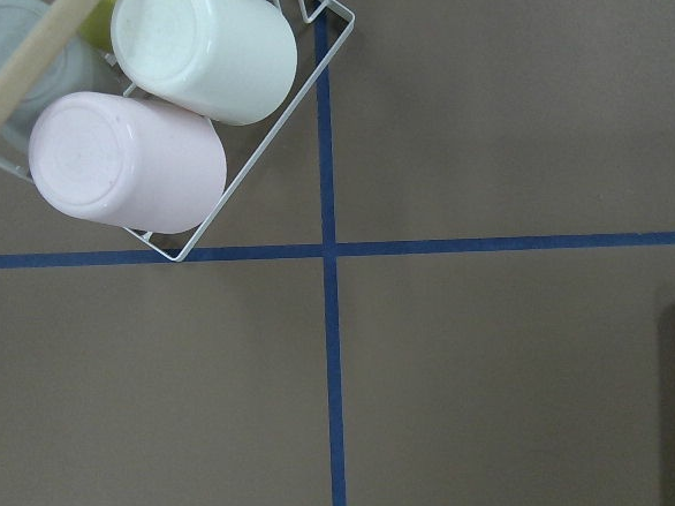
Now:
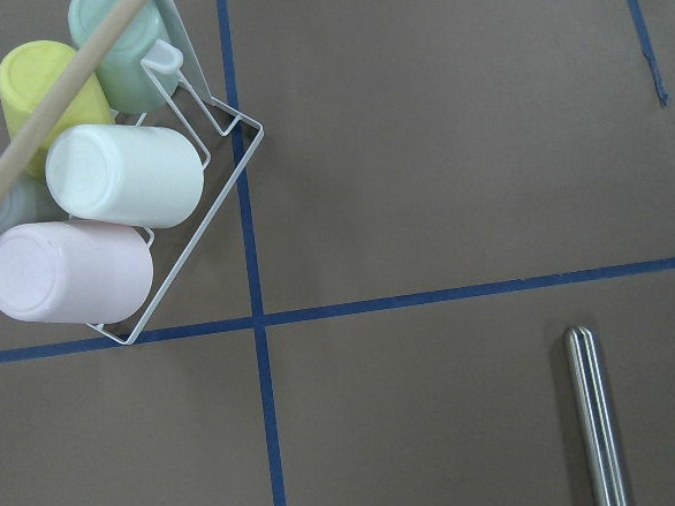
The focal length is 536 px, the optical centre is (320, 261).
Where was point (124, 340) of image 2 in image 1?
[174, 256]
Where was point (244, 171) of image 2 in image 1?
[326, 69]
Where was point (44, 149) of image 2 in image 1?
[108, 1]
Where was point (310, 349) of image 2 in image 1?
[386, 288]
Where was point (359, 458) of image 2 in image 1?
[431, 415]
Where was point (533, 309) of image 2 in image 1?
[647, 269]
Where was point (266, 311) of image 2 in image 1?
[339, 240]
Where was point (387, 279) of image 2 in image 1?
[483, 217]
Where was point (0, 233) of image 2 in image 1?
[51, 101]
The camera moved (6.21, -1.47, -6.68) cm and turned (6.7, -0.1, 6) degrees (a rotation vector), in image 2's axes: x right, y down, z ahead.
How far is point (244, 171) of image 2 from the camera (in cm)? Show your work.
Same point in image 1: (326, 69)
Lens distortion: small
Without the rotation = (326, 69) rotated by (-6.7, 0.1, -6) degrees = (311, 137)
Disparity in x = 311 − 244 = 67 px
Pixels from centre = 311 − 320 = -9 px
Depth = (focal length × move right − pixels from centre × move ahead) / disparity = (536 × 6.21 − (-9) × (-6.68)) / 67 = (3328.56 − 60.12) / 67 = 3268.44 / 67 = 48.8 cm
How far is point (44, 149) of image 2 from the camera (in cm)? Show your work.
Same point in image 1: (108, 1)
Lens distortion: small
Without the rotation = (108, 1) rotated by (-6.7, 0.1, -6) degrees = (97, 97)
Disparity in x = 97 − 44 = 53 px
Pixels from centre = 97 − 320 = -223 px
Depth = (focal length × move right − pixels from centre × move ahead) / disparity = (536 × 6.21 − (-223) × (-6.68)) / 53 = (3328.56 − 1489.64) / 53 = 1838.92 / 53 = 34.7 cm
